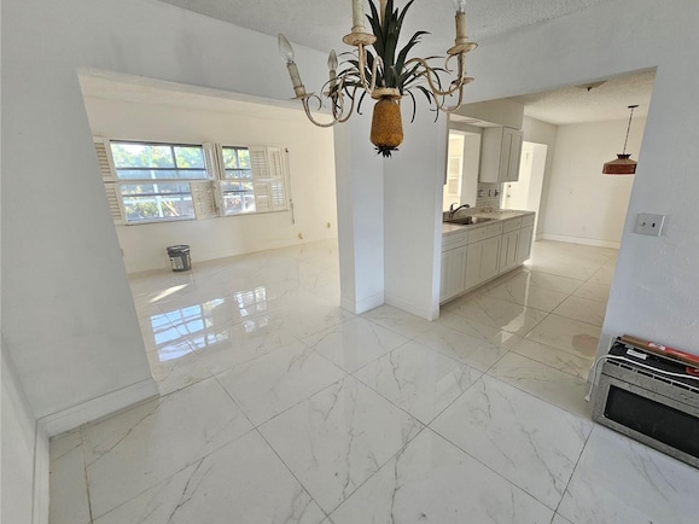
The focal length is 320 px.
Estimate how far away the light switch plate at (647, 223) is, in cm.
185.4
